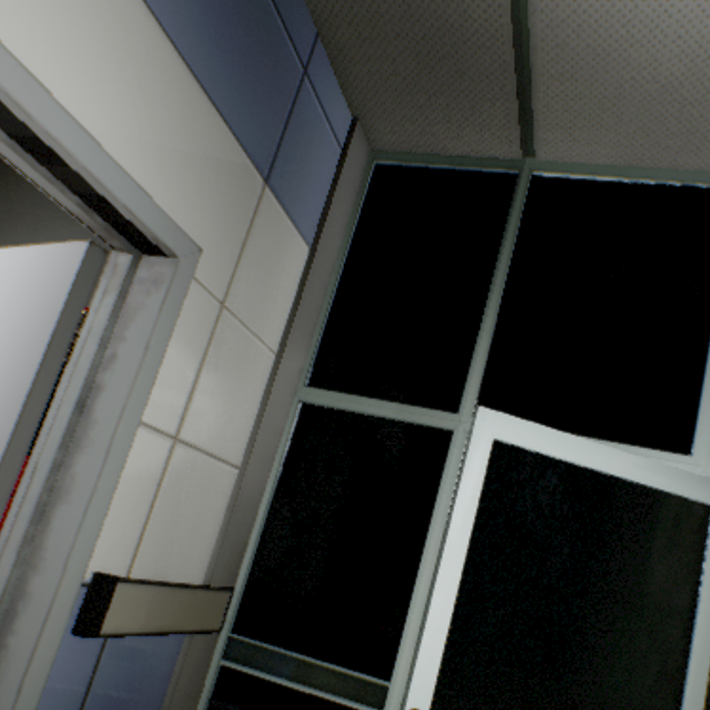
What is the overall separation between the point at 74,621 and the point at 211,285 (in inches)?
44.6

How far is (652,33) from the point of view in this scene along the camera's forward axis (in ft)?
7.01

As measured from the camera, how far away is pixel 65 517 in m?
1.73

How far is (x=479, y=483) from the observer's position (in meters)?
1.95

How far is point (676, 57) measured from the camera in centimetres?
218

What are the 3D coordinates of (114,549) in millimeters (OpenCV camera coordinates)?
(-727, 608, 1873)

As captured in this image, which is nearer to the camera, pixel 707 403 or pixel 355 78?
pixel 707 403

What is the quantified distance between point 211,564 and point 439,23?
85.7 inches

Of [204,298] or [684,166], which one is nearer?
[204,298]

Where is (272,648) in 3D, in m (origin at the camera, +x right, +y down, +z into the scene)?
(-0.33, 1.19, 2.33)

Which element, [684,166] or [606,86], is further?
[684,166]

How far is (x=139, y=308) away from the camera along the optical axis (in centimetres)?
194

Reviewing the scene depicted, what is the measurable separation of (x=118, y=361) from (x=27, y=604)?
2.34ft

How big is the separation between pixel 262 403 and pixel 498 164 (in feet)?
5.02

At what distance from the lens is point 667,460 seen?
7.01 ft

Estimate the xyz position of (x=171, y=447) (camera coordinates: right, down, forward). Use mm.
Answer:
(-599, 323, 2070)

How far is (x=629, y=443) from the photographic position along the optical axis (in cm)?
223

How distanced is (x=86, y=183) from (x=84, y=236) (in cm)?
177

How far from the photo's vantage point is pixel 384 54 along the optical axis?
2.61 meters

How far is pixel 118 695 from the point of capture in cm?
194

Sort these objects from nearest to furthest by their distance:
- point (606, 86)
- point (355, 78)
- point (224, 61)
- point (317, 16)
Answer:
point (224, 61) < point (606, 86) < point (317, 16) < point (355, 78)

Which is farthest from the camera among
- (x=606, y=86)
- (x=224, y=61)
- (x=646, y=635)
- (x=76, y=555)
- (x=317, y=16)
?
(x=317, y=16)

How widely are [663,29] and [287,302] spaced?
5.42 ft
